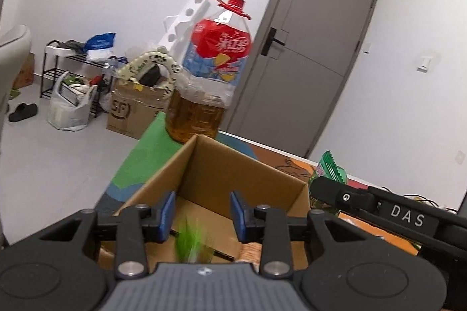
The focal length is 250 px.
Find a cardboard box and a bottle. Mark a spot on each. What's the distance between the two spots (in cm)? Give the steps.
Cardboard box: pixel (136, 104), depth ≈ 168.5 cm
Bottle: pixel (220, 44), depth ≈ 40.9 cm
Gap in the image plane ≈ 50.2 cm
Depth gap = 168.5 - 40.9 = 127.6 cm
Straight-line distance = √(gap in the image plane² + depth gap²) = √(50.2² + 127.6²) = 137.1 cm
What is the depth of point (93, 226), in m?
0.085
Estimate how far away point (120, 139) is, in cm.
173.5
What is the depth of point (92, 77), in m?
1.939
